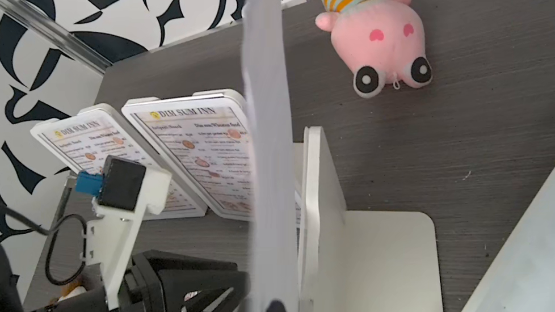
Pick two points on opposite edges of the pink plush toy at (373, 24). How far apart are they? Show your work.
Actual size ≈ 10.4 cm
Endpoints: (331, 35), (417, 14)
Size in pixels = √((417 − 331)² + (35 − 14)²) = 89 px
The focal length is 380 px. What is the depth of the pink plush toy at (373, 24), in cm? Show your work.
Distance = focal length × actual size ÷ size in pixels = 380 × 10.4 ÷ 89 = 44.4 cm
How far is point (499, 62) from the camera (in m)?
0.436
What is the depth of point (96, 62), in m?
0.960
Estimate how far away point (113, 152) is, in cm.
50.2
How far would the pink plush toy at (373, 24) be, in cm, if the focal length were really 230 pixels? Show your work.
Distance = focal length × actual size ÷ size in pixels = 230 × 10.4 ÷ 89 = 26.9 cm
